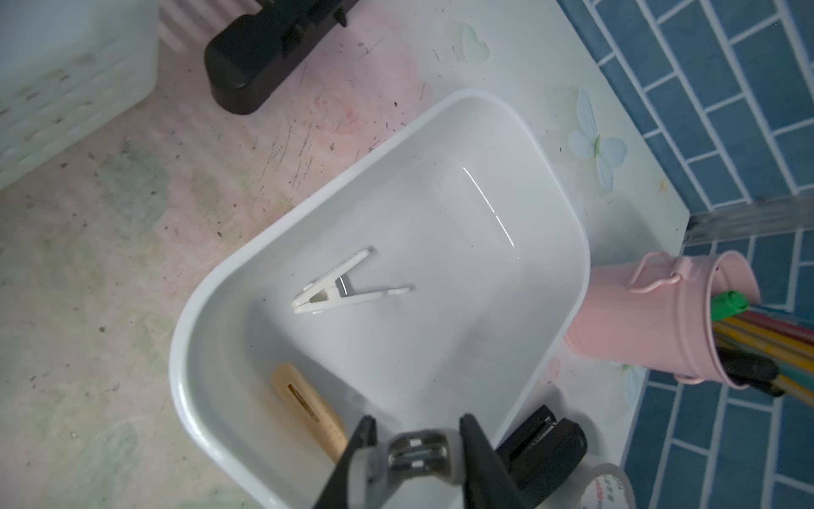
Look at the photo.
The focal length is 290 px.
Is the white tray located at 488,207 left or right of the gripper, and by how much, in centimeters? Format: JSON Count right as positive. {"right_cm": 6.5}
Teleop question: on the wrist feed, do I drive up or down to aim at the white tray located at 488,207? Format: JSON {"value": "up"}
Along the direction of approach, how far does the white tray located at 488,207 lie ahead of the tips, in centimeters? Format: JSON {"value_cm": 18.1}
